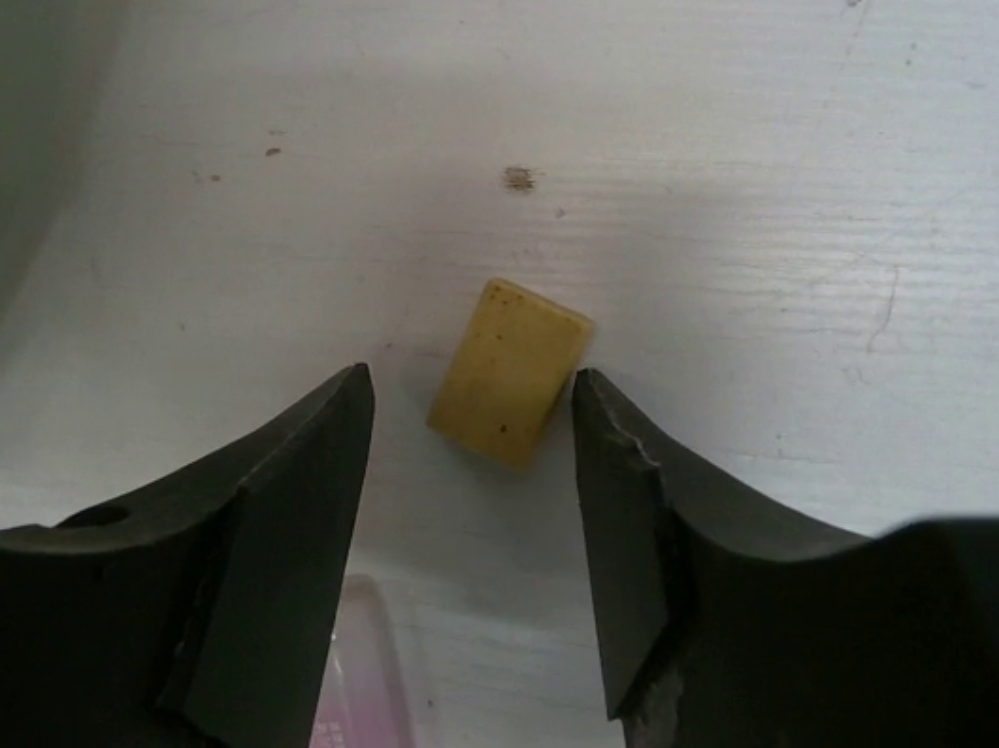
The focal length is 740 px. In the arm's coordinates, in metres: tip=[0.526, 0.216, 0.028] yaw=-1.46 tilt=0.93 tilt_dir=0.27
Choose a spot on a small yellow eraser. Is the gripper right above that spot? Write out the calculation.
Small yellow eraser: at (506, 372)
Where the gripper would land: (472, 388)
Gap right in the picture ≈ 0.007 m
Gap up in the picture ≈ 0.003 m
Picture right, in the arm's axes = (cos(yaw), sin(yaw)) = (cos(-1.46), sin(-1.46)) = (0.111, -0.994)
Picture up, in the arm's axes = (-sin(yaw), cos(yaw)) = (0.994, 0.111)
Move = gap right × picture right + gap up × picture up = 0.007 × (0.111, -0.994) + 0.003 × (0.994, 0.111) = (0.004, -0.007) m
New position = tip + move = (0.526, 0.216) + (0.004, -0.007) = (0.530, 0.209) m
Length of the move = √(0.004² + (-0.007)²) = 0.008 m
Lined up (within 0.02 m)? 0.008 < 0.02, so yes
